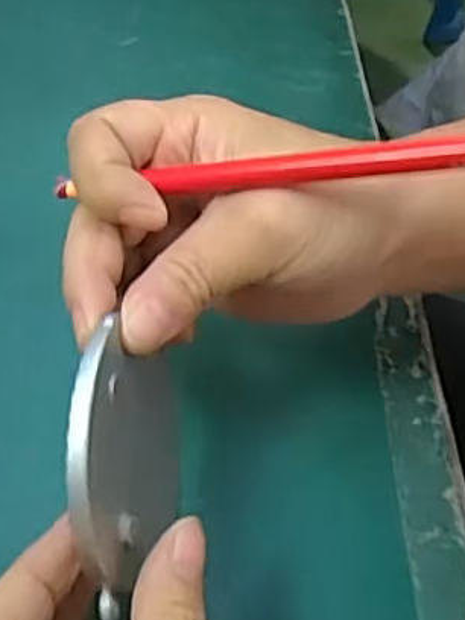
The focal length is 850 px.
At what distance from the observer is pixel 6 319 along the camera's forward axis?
0.33 m

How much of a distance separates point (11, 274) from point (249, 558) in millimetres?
141

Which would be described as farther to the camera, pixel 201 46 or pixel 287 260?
pixel 201 46

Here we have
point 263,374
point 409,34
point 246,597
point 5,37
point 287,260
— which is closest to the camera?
point 287,260

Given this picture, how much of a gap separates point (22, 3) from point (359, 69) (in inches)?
7.09

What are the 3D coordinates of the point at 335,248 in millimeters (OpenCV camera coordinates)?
(30, -19, 252)

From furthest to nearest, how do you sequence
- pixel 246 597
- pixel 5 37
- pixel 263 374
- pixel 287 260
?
pixel 5 37 > pixel 263 374 > pixel 246 597 > pixel 287 260

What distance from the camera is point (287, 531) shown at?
30.6 cm

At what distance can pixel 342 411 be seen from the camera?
1.081 ft

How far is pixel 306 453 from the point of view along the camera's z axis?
32.0 cm

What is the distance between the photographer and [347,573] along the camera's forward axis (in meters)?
0.30

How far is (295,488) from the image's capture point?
1.028ft

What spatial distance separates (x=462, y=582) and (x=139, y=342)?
138 mm

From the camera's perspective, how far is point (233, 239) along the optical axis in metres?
0.24

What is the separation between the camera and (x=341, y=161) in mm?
236

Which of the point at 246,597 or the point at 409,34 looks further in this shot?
the point at 409,34

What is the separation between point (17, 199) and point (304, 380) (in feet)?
0.48

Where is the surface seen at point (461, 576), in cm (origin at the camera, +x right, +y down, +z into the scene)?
(7.2, 8.4, 30.0)

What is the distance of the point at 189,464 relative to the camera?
1.022 feet

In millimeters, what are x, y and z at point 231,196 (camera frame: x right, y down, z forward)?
(0, -33, 248)

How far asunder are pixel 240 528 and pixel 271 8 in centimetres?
27.8

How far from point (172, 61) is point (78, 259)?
20.6 cm

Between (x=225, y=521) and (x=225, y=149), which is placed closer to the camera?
(x=225, y=149)
